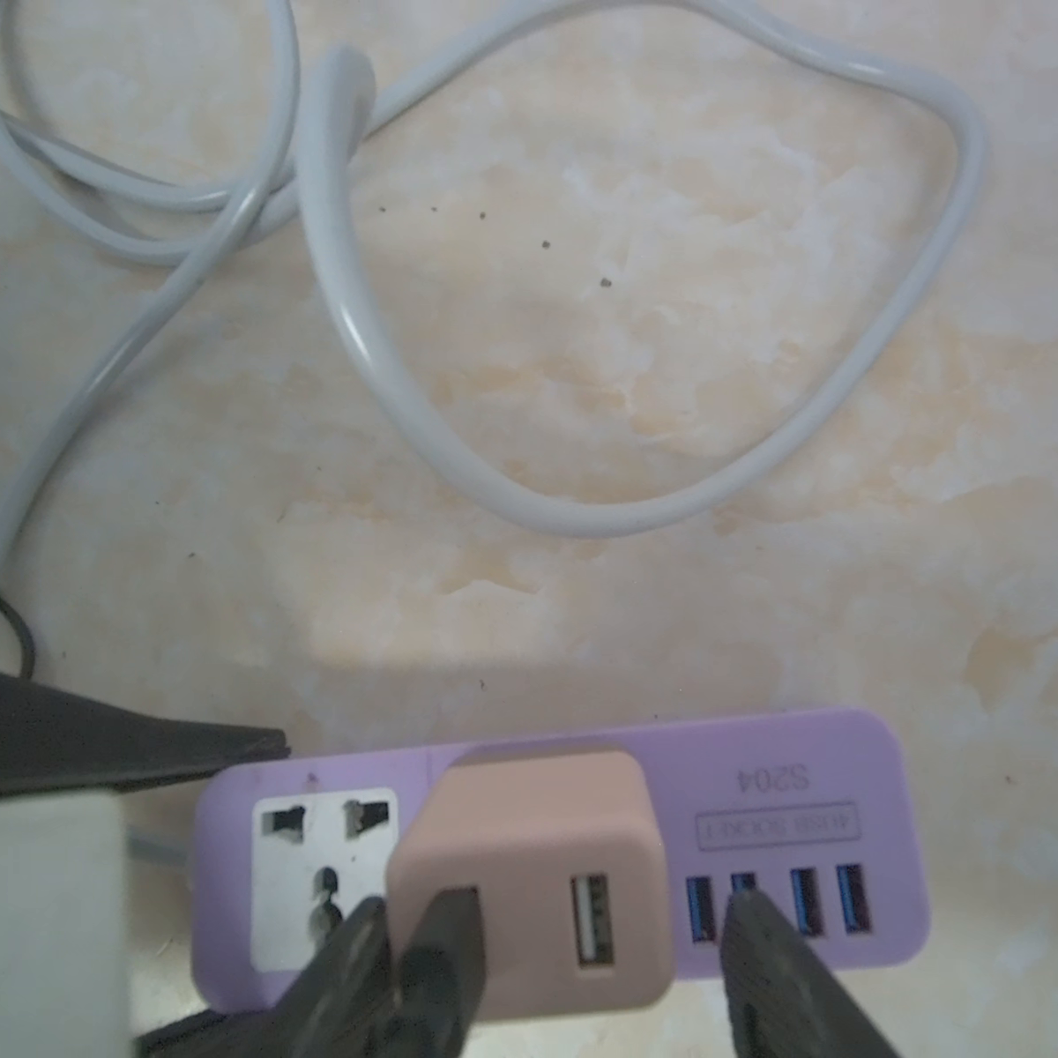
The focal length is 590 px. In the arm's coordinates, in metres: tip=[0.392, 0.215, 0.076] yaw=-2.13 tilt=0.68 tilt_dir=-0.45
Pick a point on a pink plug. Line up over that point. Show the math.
Pink plug: at (533, 824)
Where the gripper would land: (568, 892)
Error right in the picture ≈ -0.004 m
Error up in the picture ≈ 0.013 m
Picture right, in the arm's axes = (cos(yaw), sin(yaw)) = (cos(-2.13), sin(-2.13)) = (-0.531, -0.848)
Picture up, in the arm's axes = (-sin(yaw), cos(yaw)) = (0.848, -0.531)
Move = error right × picture right + error up × picture up = -0.004 × (-0.531, -0.848) + 0.013 × (0.848, -0.531) = (0.013, -0.004) m
New position = tip + move = (0.392, 0.215) + (0.013, -0.004) = (0.405, 0.211) m
Length of the move = √(0.013² + (-0.004)²) = 0.014 m
Lined up to begin with (within 0.02 m)? 0.014 < 0.02, so yes
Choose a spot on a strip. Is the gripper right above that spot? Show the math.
Strip: at (780, 824)
Where the gripper would land: (568, 892)
Error right in the picture ≈ 0.038 m
Error up in the picture ≈ 0.006 m
Picture right, in the arm's axes = (cos(yaw), sin(yaw)) = (cos(-2.13), sin(-2.13)) = (-0.531, -0.848)
Picture up, in the arm's axes = (-sin(yaw), cos(yaw)) = (0.848, -0.531)
Move = error right × picture right + error up × picture up = 0.038 × (-0.531, -0.848) + 0.006 × (0.848, -0.531) = (-0.015, -0.035) m
New position = tip + move = (0.392, 0.215) + (-0.015, -0.035) = (0.377, 0.180) m
Length of the move = √((-0.015)² + (-0.035)²) = 0.038 m
Lined up (within 0.02 m)? 0.038 ≥ 0.02, so no
